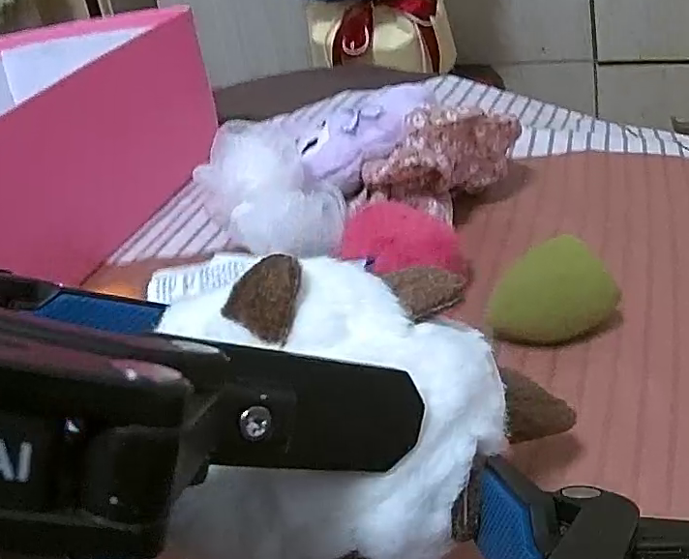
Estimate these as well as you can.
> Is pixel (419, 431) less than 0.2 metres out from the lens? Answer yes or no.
yes
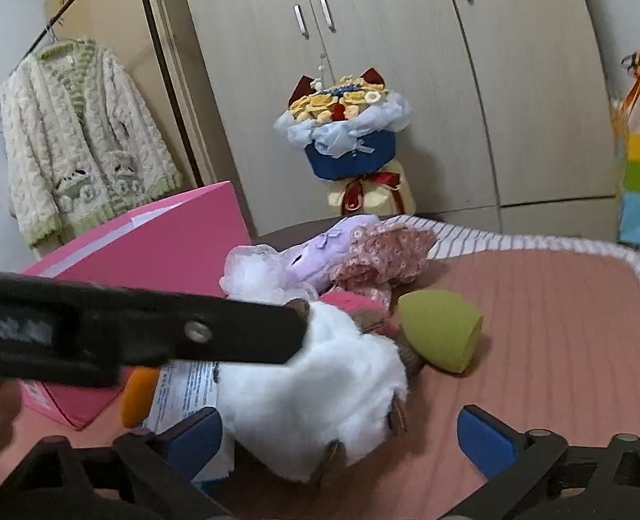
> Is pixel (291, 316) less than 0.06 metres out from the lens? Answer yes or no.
no
